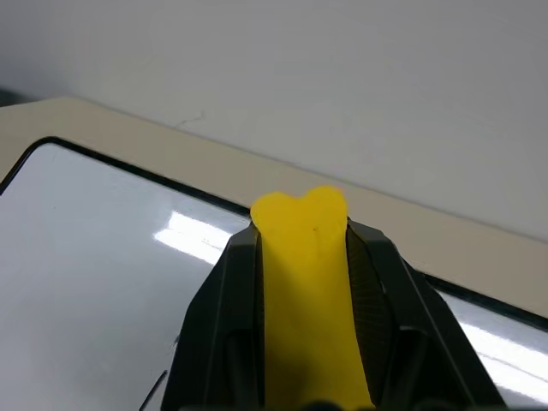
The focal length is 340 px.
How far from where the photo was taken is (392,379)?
0.07 m

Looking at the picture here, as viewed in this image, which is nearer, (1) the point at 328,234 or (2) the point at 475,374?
(2) the point at 475,374

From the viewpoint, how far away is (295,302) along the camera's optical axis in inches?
3.47

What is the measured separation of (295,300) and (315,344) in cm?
1.2

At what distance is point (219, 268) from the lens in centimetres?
7.6

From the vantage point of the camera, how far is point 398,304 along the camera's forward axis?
0.06m

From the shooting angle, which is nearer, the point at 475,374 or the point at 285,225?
the point at 475,374

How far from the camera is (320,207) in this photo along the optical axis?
9.7 centimetres

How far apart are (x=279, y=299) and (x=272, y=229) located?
0.063 feet

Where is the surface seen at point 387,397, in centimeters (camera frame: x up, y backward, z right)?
(-3.9, -6.8, 2.4)

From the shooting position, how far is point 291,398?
0.275 ft

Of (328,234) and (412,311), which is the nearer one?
(412,311)

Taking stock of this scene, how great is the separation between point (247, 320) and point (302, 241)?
3.6 cm

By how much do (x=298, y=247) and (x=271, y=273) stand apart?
1.0cm

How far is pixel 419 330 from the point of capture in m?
0.06

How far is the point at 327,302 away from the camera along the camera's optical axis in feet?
0.29

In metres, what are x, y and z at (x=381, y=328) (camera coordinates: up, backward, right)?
(-0.025, -0.067, 0.022)

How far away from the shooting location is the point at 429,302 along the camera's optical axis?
2.61 inches

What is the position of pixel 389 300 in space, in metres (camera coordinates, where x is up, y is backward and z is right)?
(-0.018, -0.065, 0.023)
